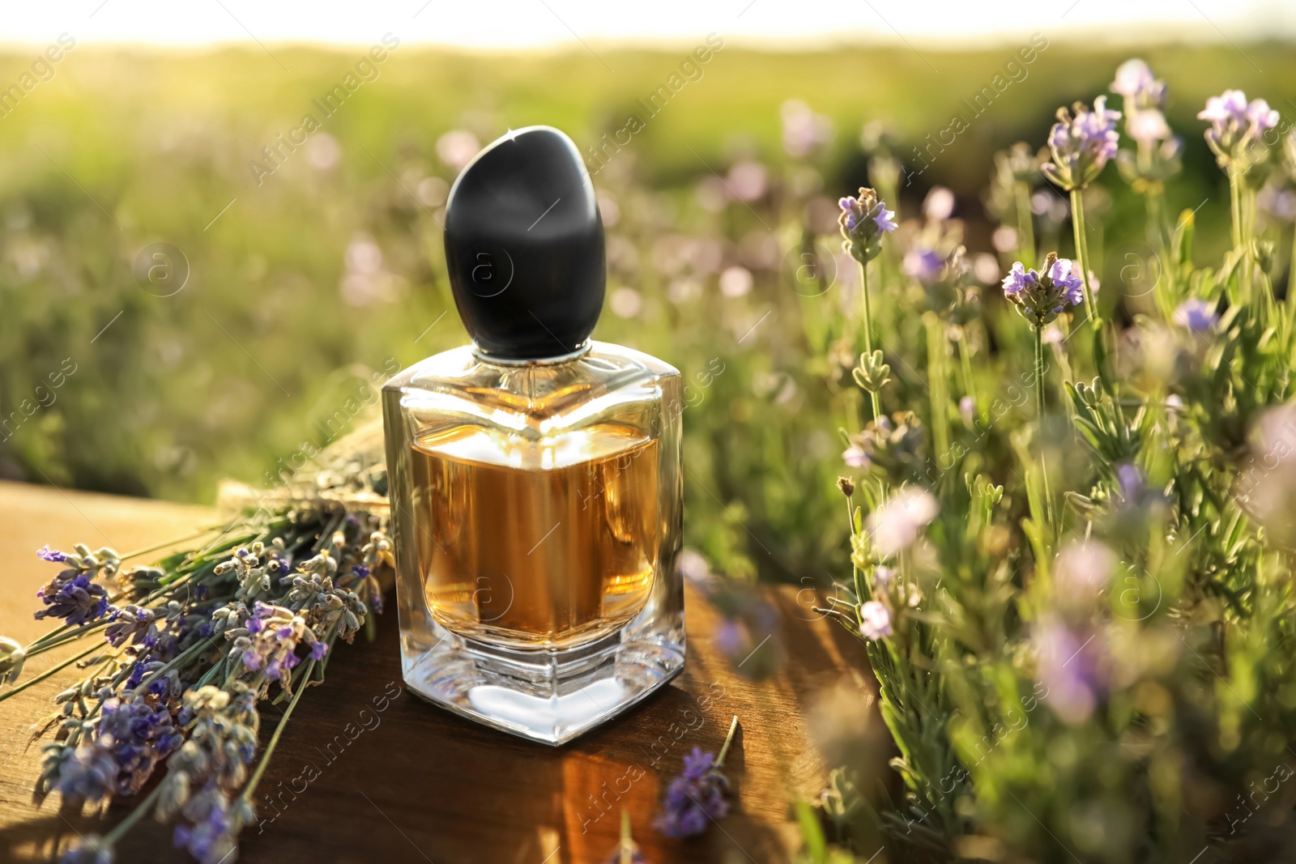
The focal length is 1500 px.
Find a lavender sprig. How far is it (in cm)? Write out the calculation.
Position in the image: (697, 793)
Endpoints: (671, 836), (736, 715)
Size in pixels = sqrt((736 - 671)^2 + (836 - 715)^2) = 137 px
Real size: about 2.2 cm
Depth = focal length * real size / size in pixels = 1500 * 2.2 / 137 = 24.1 cm
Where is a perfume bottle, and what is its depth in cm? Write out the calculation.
Position in the image: (533, 469)
Endpoints: (522, 132), (554, 744)
Size in pixels = sqrt((554 - 522)^2 + (744 - 132)^2) = 613 px
Real size: about 11.0 cm
Depth = focal length * real size / size in pixels = 1500 * 11.0 / 613 = 26.9 cm
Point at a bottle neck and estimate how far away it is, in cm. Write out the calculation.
Position in the image: (533, 360)
Endpoints: (475, 356), (589, 351)
Size in pixels = sqrt((589 - 475)^2 + (356 - 351)^2) = 114 px
Real size: about 2.0 cm
Depth = focal length * real size / size in pixels = 1500 * 2.0 / 114 = 26.3 cm
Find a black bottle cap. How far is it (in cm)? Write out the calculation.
Position in the image: (526, 248)
Endpoints: (524, 131), (529, 359)
Size in pixels = sqrt((529 - 524)^2 + (359 - 131)^2) = 228 px
Real size: about 3.9 cm
Depth = focal length * real size / size in pixels = 1500 * 3.9 / 228 = 25.7 cm
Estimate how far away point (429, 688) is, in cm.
28.0
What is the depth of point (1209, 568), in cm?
24.2
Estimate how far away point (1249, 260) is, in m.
0.260
